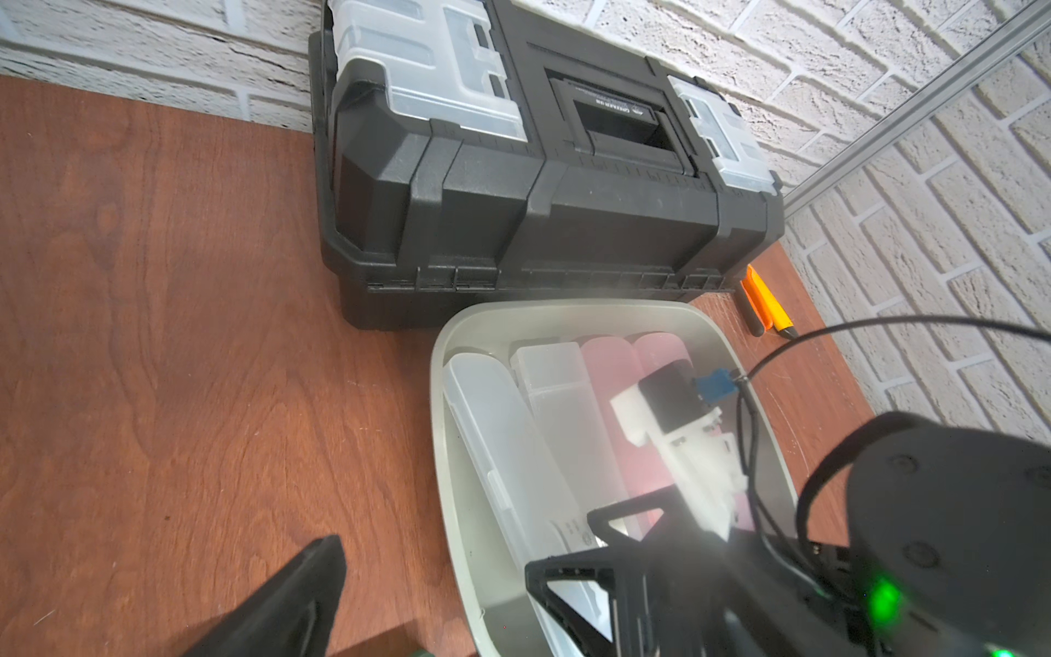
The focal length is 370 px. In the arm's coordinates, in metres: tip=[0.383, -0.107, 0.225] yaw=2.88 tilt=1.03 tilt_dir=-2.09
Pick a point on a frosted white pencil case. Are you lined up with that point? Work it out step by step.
Frosted white pencil case: at (494, 433)
Spot straight below the gripper: (404, 555)
Error right in the picture ~ 0.055 m
Error up in the picture ~ 0.080 m
Picture right, in the arm's axes = (cos(yaw), sin(yaw)) = (cos(2.88), sin(2.88)) = (-0.966, 0.259)
Picture up, in the arm's axes = (-sin(yaw), cos(yaw)) = (-0.259, -0.966)
Move = error right * picture right + error up * picture up = 0.055 * (-0.966, 0.259) + 0.080 * (-0.259, -0.966) = (-0.074, -0.063) m
New position = tip + move = (0.383, -0.107) + (-0.074, -0.063) = (0.309, -0.170) m
Length of the move = sqrt((-0.074)**2 + (-0.063)**2) = 0.097 m
Lined up (within 0.02 m)? 0.097 >= 0.02, so no
